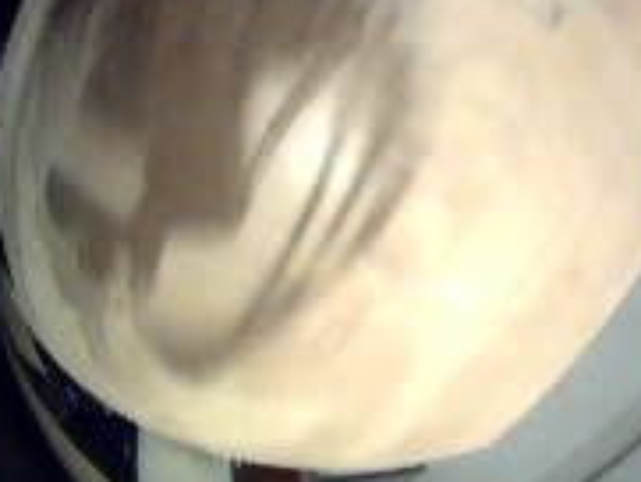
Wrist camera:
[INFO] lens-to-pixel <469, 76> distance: 7.0 centimetres.
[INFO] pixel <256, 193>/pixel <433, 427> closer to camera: Pixel <256, 193>.
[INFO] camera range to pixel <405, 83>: 7.4 centimetres.
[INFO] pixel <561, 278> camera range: 12.0 centimetres.
